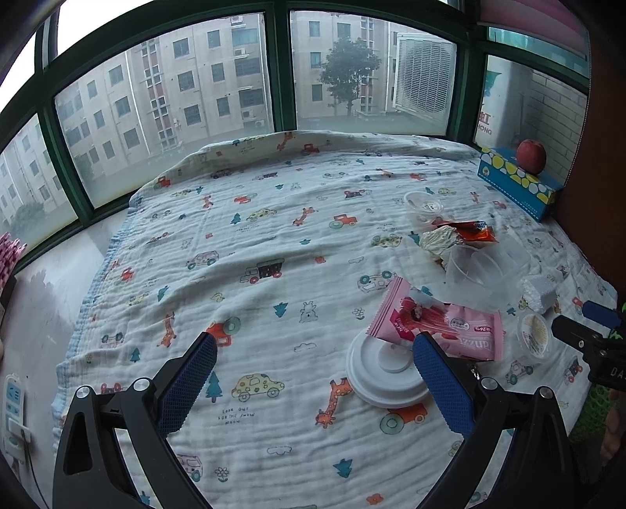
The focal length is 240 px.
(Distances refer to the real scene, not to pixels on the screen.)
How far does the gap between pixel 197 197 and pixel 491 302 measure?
550 mm

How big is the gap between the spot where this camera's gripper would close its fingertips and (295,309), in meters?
0.138

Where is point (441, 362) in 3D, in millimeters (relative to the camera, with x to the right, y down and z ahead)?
(51, 38, 80)

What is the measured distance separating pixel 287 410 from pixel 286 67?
626 mm

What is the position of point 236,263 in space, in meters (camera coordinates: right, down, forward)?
(-0.099, -0.004, 0.302)

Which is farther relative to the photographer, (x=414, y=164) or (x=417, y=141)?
(x=417, y=141)

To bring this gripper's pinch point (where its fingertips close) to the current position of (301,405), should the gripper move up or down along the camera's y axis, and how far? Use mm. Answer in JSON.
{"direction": "down", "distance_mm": 91}

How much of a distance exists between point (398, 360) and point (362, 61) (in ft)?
2.239

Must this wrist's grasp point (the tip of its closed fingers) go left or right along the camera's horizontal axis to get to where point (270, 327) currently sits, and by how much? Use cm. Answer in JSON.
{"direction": "left", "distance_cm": 4.5}

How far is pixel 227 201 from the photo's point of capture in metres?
0.433

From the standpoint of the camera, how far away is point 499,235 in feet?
1.110

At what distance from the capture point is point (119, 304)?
271 mm

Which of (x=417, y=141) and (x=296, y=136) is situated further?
(x=417, y=141)

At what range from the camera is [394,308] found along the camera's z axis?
205 mm

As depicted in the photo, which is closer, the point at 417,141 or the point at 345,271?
the point at 345,271

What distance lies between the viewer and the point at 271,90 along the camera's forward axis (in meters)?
0.451

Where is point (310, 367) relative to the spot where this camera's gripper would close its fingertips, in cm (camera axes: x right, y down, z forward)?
(-0.1, 6.3, 8.7)

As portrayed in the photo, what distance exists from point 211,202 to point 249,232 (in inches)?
5.61

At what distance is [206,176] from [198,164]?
1.49 inches

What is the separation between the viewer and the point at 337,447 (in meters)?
0.163

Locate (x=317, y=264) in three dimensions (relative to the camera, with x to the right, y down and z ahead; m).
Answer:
(0.006, -0.003, 0.310)

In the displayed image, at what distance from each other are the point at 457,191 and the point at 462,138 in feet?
1.420

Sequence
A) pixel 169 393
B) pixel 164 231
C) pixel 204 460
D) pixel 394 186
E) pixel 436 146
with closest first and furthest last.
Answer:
1. pixel 169 393
2. pixel 204 460
3. pixel 164 231
4. pixel 394 186
5. pixel 436 146

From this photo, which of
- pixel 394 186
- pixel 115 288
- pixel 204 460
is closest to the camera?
pixel 204 460

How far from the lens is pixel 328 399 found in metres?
0.195

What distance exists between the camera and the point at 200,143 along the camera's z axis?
0.495m

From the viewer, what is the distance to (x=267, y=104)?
48.0 cm
